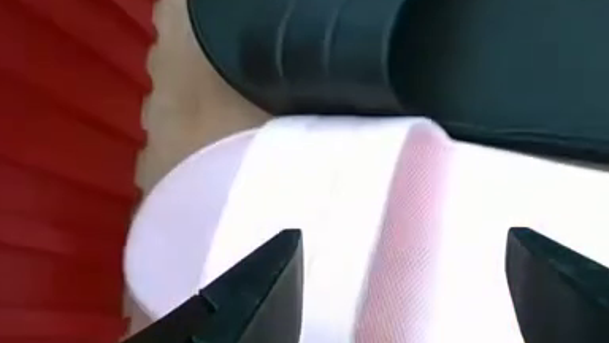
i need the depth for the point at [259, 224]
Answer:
About 0.192 meters
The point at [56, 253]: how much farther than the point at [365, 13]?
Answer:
About 0.029 meters
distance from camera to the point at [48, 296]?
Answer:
About 0.216 meters
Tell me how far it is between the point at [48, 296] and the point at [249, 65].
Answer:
About 0.123 meters
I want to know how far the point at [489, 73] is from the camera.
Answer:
About 0.202 meters
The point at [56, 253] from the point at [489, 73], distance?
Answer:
About 0.193 meters
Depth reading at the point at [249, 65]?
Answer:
About 0.226 meters
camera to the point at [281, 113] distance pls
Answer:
About 0.234 meters
